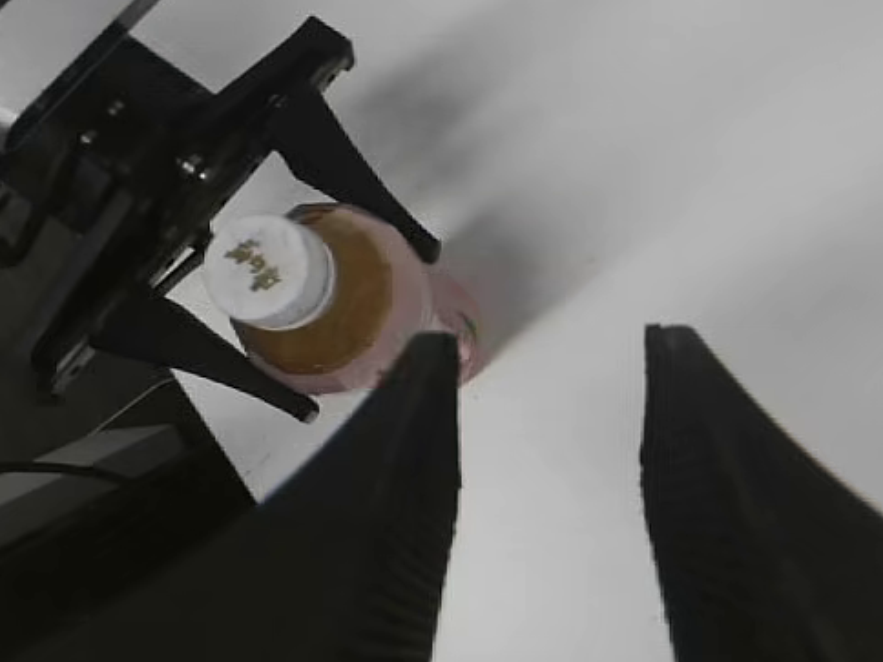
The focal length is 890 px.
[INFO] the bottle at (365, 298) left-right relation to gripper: left
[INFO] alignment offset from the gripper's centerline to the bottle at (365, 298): left by 0.054m, then down by 0.064m
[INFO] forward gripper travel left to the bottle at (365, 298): 0.139m
